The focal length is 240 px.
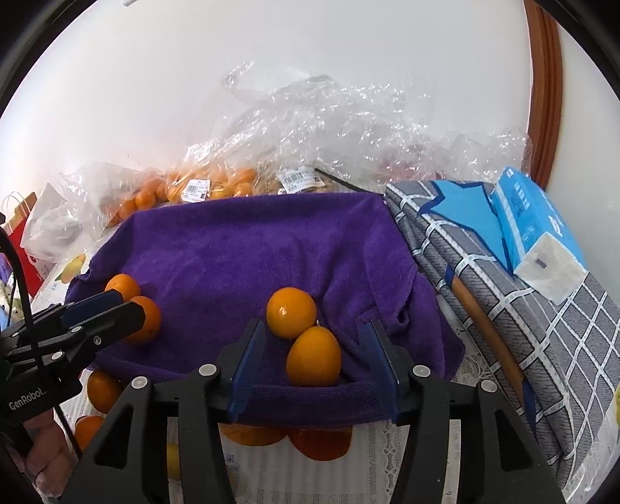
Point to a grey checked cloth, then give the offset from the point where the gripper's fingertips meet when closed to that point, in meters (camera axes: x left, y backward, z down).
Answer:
(504, 291), offset (-0.129, 0.004, -0.018)

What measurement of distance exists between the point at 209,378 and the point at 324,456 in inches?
3.65

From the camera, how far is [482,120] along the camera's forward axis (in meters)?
0.306

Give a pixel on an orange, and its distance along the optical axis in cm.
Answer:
[314,357], 12.5 cm

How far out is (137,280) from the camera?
0.682ft

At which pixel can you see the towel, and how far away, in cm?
[233,251], 23.6 cm

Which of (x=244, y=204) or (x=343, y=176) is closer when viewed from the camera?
(x=244, y=204)

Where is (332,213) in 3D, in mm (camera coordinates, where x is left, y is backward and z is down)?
(-19, -252, -54)

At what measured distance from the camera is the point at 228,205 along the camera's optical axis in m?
0.257

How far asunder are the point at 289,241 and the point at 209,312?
0.106m

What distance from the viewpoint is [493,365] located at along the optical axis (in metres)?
0.126

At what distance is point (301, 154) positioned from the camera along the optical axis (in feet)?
1.006

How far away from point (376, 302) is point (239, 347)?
0.361 feet

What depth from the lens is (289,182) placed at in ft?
0.954

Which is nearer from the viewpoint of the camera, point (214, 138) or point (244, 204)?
point (244, 204)

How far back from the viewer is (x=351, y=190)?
28.0 cm

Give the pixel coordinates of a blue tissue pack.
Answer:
(539, 228)

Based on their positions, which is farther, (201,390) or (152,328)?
(152,328)

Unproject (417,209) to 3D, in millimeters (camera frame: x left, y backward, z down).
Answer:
(-91, -195, -48)

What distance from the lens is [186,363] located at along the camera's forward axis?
0.146 meters

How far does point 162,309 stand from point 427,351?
21.2 centimetres
